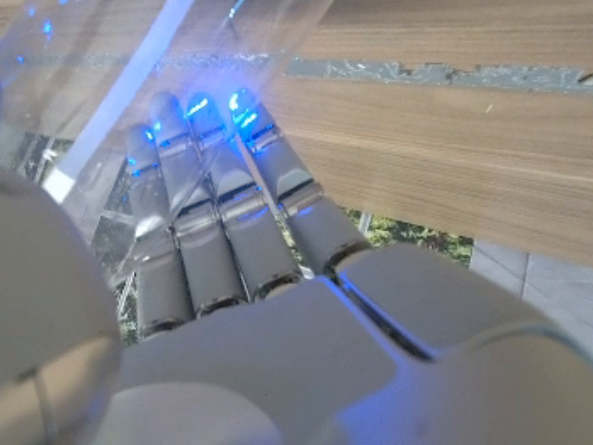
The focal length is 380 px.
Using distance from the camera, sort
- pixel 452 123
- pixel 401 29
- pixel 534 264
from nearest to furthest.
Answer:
pixel 401 29 < pixel 452 123 < pixel 534 264

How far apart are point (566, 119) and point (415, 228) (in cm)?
23.9

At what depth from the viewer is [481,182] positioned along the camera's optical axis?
0.344 m

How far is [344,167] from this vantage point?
0.402 meters

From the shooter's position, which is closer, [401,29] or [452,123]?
[401,29]

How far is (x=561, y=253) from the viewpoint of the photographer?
1.384 feet

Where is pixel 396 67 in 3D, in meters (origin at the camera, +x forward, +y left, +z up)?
(0.249, -0.057, 0.087)

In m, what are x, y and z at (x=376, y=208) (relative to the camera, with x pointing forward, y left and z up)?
(0.475, -0.086, 0.016)

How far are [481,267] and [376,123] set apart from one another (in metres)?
0.224

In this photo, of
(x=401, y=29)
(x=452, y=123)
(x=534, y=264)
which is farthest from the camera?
(x=534, y=264)

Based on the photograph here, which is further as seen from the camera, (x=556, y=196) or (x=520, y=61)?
(x=556, y=196)

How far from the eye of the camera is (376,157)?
36.0 centimetres

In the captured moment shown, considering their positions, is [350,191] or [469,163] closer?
[469,163]

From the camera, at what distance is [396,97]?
0.902 feet

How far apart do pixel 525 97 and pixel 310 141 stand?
0.558 feet

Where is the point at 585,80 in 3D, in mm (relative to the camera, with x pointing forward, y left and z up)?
(223, -136, 64)

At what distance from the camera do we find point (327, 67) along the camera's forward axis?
10.47 inches

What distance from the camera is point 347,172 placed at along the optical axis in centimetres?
41.1

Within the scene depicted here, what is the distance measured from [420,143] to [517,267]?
0.202 metres

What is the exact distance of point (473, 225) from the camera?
1.407ft

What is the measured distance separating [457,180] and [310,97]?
0.141 m

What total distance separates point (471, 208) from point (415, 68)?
7.28 inches

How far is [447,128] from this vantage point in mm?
291
